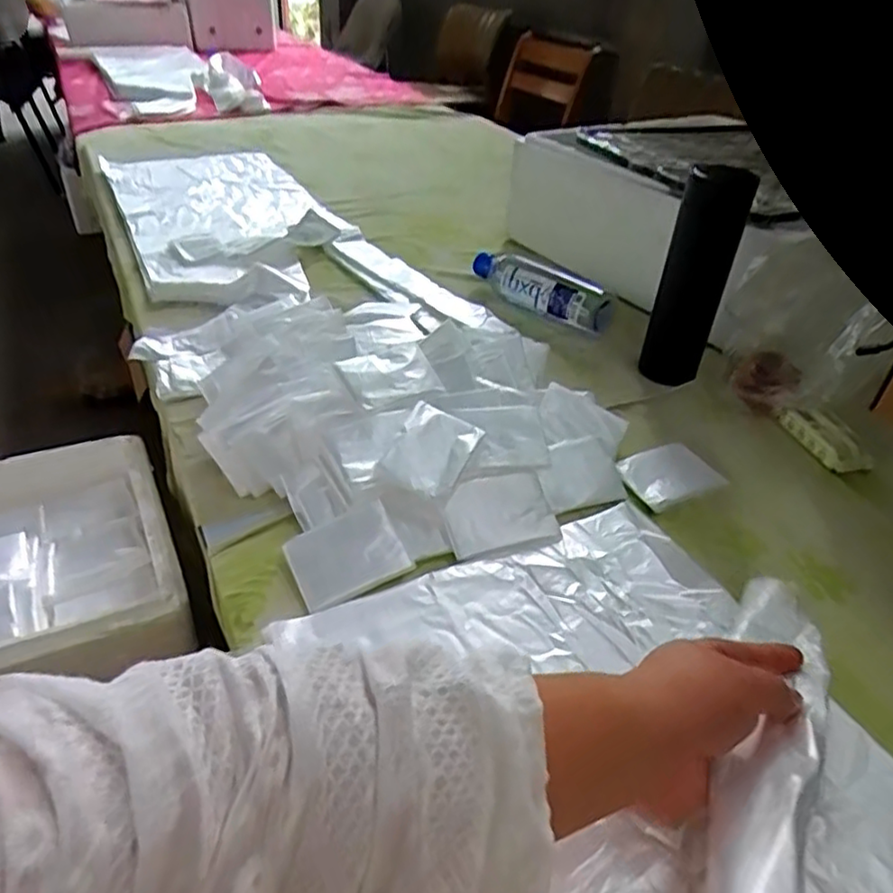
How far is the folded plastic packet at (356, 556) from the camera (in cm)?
51.1
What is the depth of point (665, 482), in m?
0.60
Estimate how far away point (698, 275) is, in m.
0.66
